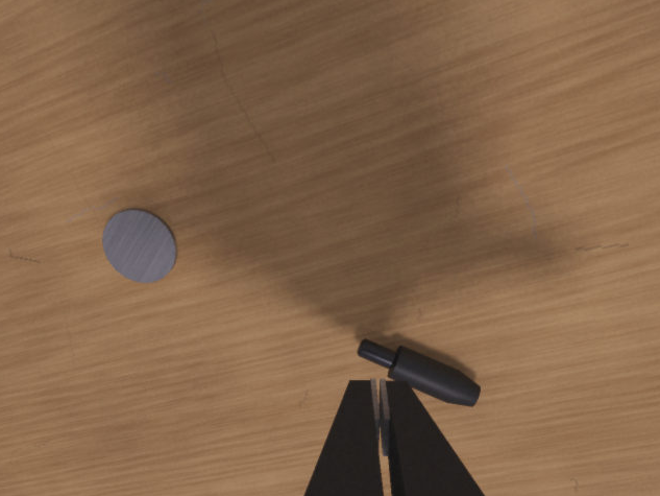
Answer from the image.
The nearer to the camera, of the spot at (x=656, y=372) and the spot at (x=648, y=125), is the spot at (x=648, y=125).
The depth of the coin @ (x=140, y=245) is 0.17 meters.
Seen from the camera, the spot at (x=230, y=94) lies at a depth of 0.15 meters.
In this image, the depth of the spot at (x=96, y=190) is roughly 0.16 meters.
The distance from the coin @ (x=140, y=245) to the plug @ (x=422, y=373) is 0.09 meters.
